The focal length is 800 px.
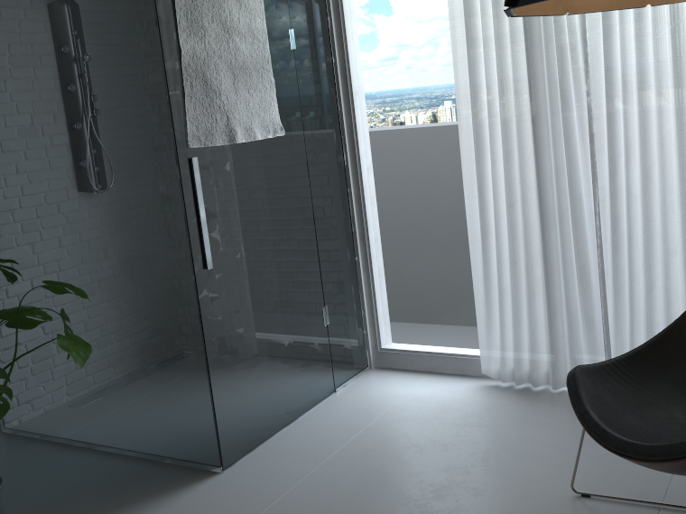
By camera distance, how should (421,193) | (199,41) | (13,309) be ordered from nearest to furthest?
1. (199,41)
2. (13,309)
3. (421,193)

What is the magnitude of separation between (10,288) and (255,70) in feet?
5.03

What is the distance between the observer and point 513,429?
10.9 ft

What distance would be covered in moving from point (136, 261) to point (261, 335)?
614 millimetres

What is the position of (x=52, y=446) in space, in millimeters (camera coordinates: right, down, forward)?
(-1324, 865, 3797)

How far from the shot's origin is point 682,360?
273 cm

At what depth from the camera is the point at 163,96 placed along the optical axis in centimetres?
301

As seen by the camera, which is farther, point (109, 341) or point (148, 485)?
point (109, 341)

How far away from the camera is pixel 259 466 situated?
10.9ft

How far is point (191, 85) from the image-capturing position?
122 inches

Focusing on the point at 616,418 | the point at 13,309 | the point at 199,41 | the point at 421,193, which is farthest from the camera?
the point at 421,193

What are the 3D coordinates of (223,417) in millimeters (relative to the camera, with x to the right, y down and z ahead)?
(-480, 647, 3298)

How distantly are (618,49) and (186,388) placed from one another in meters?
2.25

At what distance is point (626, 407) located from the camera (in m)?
2.62

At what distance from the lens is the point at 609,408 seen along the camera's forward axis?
2580 mm

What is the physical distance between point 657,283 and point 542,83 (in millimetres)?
989

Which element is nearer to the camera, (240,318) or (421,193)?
(240,318)

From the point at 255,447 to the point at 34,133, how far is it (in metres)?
1.64

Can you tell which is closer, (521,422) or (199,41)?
(199,41)

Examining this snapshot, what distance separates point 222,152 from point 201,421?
1.09m

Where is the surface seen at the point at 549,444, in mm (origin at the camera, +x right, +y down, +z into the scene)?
(817, 739, 3166)

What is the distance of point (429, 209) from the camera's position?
394cm

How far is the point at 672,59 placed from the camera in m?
3.07
